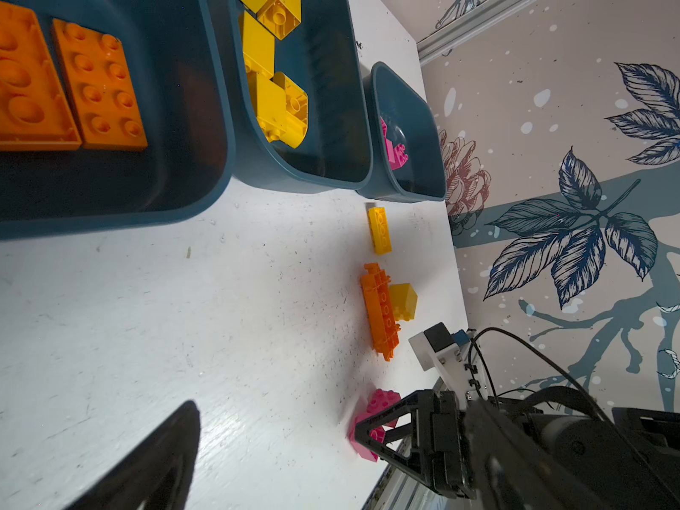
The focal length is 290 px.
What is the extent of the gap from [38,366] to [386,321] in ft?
1.02

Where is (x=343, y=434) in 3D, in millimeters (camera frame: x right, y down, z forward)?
(3, 179, 311)

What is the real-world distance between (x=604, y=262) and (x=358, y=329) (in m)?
0.60

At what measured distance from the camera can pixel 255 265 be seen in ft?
0.81

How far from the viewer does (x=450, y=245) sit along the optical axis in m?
0.72

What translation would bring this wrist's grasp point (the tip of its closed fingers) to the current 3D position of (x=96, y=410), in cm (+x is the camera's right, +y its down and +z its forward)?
(-12.8, 2.9, 5.7)

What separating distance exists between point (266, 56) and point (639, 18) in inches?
29.14

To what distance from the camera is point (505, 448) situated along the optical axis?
0.08 metres

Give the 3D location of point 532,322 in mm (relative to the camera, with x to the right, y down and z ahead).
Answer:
(471, 154, 717)

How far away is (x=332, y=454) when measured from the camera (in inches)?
11.49

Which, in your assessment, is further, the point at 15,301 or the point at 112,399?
the point at 112,399

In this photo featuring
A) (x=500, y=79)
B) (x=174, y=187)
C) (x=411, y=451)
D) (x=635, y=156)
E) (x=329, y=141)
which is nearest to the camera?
(x=174, y=187)

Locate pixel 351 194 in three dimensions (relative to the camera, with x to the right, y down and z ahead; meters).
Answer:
(0.015, -0.077, 0.386)

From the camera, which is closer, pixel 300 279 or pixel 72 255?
pixel 72 255

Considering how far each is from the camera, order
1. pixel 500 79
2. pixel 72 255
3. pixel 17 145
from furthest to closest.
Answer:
pixel 500 79 > pixel 72 255 > pixel 17 145

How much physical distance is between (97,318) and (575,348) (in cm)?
86.6

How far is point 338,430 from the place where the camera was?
0.30 meters

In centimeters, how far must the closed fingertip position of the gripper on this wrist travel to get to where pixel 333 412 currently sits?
23.1

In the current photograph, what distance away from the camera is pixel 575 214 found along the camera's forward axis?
0.64 m

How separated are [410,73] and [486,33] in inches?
8.67

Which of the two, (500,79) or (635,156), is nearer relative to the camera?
(635,156)

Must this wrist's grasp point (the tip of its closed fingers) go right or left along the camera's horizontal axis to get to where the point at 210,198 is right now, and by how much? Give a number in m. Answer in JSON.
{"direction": "left", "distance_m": 0.066}

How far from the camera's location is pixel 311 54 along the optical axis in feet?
1.08

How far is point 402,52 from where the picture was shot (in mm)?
635

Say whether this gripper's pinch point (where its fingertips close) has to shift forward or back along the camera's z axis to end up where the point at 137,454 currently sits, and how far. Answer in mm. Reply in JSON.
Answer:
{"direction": "back", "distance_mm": 25}

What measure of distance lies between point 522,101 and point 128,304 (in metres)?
0.82

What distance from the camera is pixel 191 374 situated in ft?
0.64
